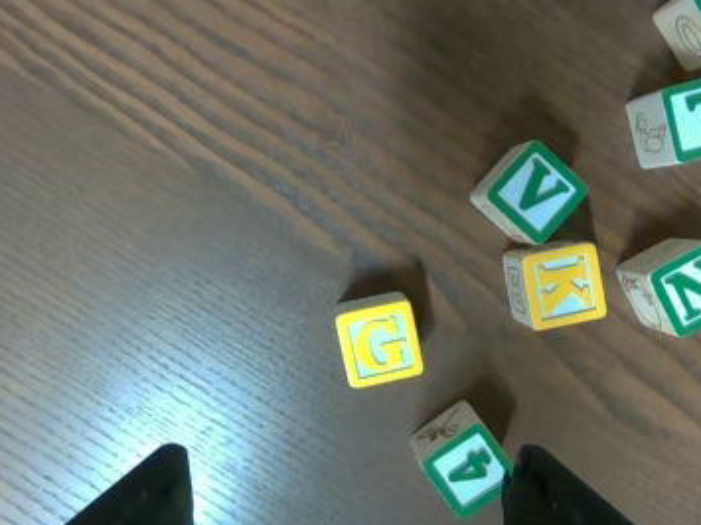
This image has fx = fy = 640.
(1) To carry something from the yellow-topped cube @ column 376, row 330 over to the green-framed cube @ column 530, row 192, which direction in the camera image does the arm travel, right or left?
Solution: Right
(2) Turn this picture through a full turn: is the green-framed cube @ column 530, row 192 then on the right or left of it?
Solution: Right
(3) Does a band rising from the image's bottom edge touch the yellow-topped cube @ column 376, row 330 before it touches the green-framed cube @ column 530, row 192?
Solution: Yes
